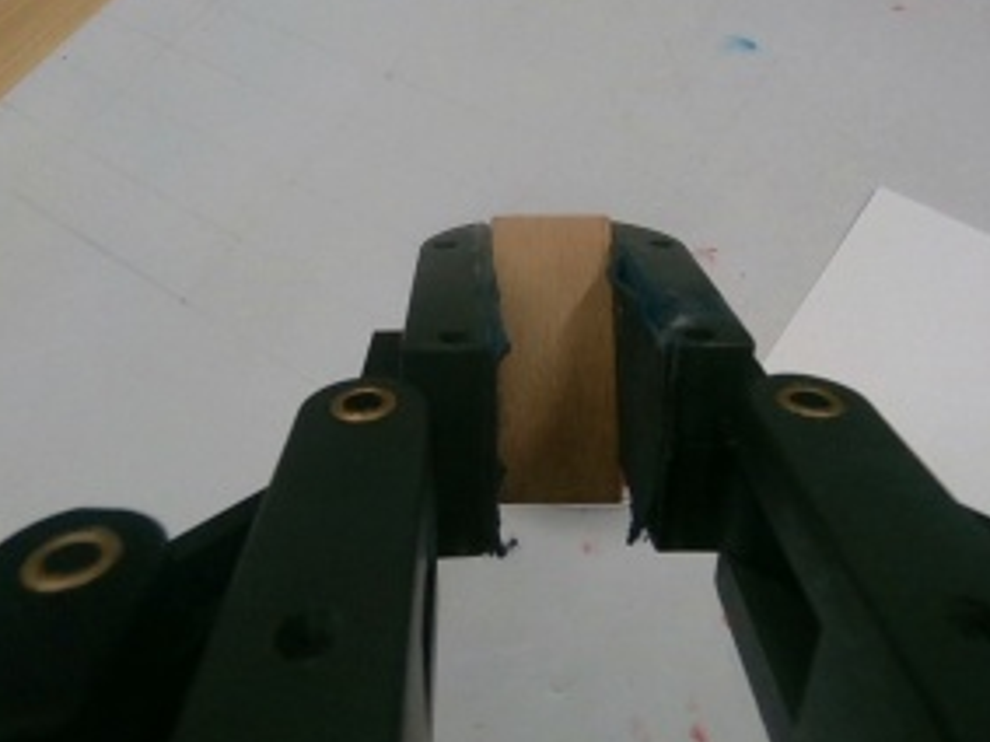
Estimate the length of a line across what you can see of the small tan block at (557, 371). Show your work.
Real span ≈ 4.0 cm
Endpoints: (551, 219), (563, 503)
Span in the image = √((563 − 551)² + (503 − 219)²) = 284 px
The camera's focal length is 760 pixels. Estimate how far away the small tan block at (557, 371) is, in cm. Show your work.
Depth = focal length × real span / span in the image = 760 × 4.0 / 284 = 10.7 cm
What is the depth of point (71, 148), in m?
0.310
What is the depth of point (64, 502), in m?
0.239
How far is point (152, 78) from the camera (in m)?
0.322
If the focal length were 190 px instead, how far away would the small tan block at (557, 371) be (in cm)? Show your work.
Depth = focal length × real span / span in the image = 190 × 4.0 / 284 = 2.7 cm
